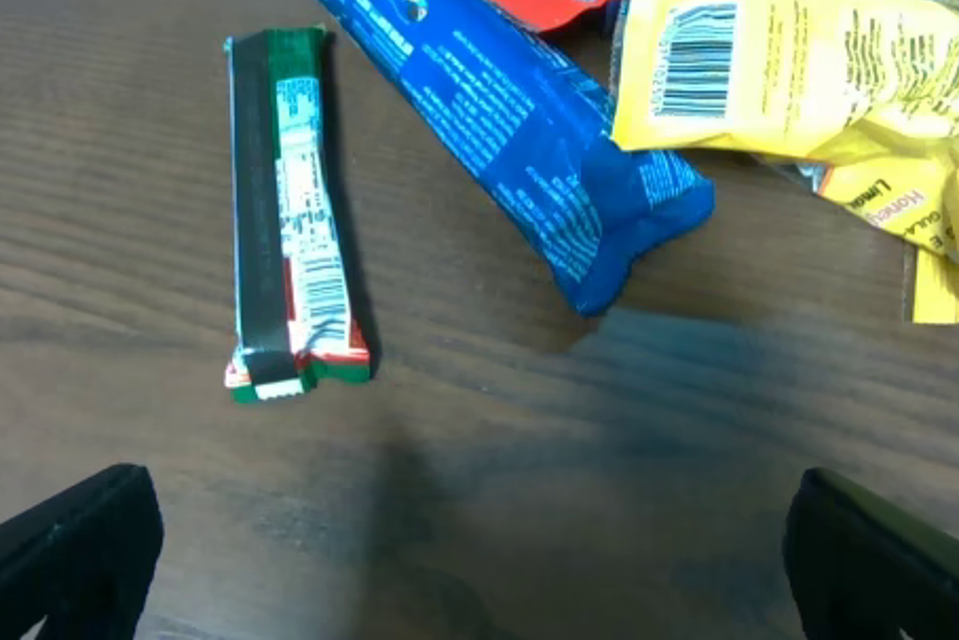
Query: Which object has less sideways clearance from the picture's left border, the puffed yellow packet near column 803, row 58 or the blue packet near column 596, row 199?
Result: The blue packet.
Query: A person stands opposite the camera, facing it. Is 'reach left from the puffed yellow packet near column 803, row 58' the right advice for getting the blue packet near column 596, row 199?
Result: No.
